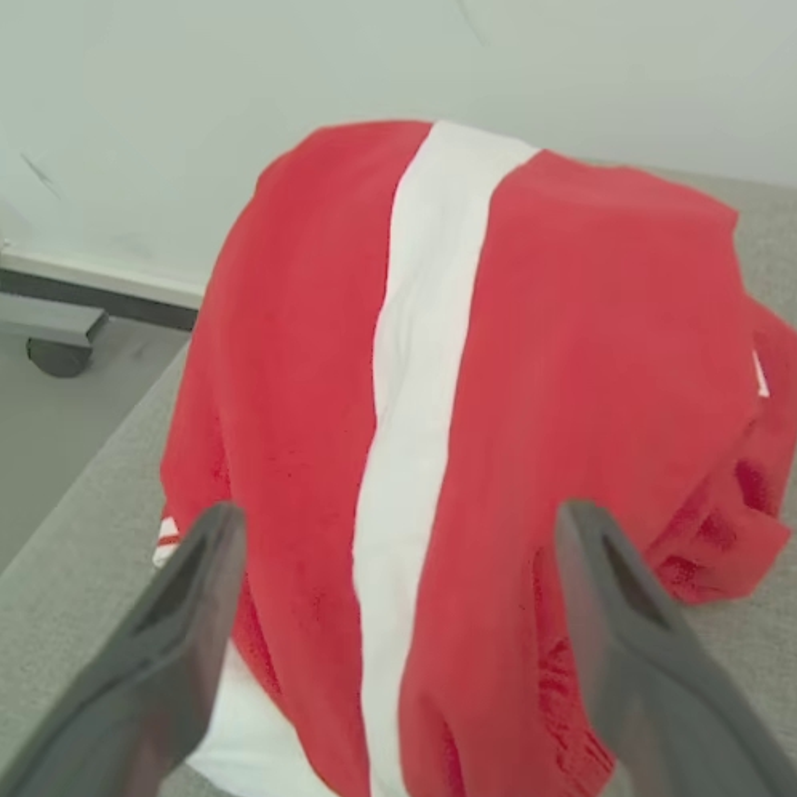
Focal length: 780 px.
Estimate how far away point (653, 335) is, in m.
0.175
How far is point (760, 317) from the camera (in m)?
0.246
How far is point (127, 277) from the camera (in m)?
0.849
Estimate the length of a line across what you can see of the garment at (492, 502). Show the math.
Actual size ≈ 18.4 cm
Edges: (174, 422), (765, 572)
Size in the image = √((765 - 174)² + (572 - 422)²) = 610 px
